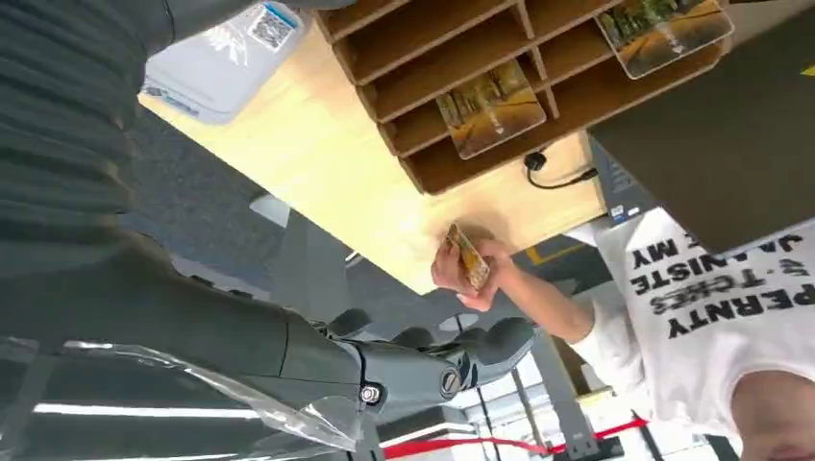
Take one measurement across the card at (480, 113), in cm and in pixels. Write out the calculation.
Real size ≈ 5.4 cm
Opposite edges: (449, 129), (532, 88)
Size in the image = √((532 − 449)² + (129 − 88)²) = 93 px
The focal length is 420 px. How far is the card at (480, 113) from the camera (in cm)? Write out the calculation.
Distance = focal length × real size / size in the image = 420 × 5.4 / 93 = 24.4 cm
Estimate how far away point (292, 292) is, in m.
1.283
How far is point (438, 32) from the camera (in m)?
0.232
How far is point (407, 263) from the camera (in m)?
0.627
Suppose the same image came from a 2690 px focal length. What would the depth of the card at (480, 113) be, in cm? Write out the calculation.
Distance = focal length × real size / size in the image = 2690 × 5.4 / 93 = 156.2 cm
